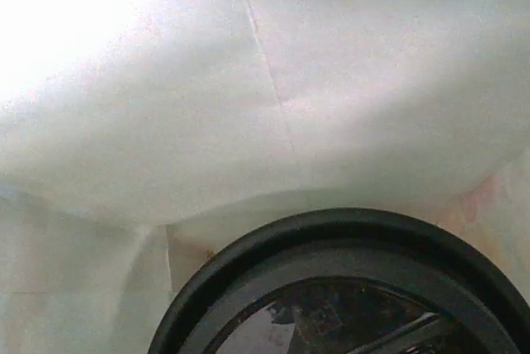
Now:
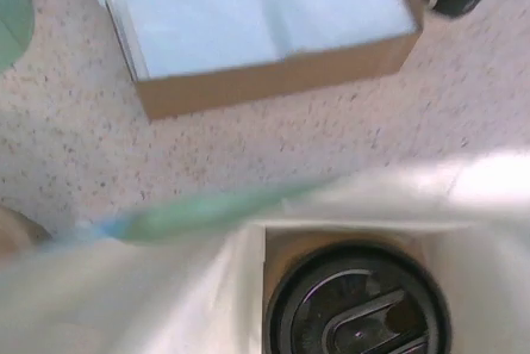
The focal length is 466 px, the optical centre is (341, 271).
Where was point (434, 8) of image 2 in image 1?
out of view
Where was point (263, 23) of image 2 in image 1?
out of view
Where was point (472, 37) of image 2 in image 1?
out of view
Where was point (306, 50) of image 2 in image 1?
out of view
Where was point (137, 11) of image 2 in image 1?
out of view
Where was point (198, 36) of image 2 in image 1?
out of view
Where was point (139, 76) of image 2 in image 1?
out of view
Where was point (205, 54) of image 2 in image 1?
out of view
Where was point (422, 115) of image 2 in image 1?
out of view
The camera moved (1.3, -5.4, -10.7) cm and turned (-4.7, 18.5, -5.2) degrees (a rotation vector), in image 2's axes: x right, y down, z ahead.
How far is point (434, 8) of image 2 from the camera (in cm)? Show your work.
Match in image 1: out of view, so can't triangulate
Depth ≈ 38.5 cm
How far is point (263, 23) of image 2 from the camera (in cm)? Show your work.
Match in image 1: out of view, so can't triangulate
Depth ≈ 32.0 cm
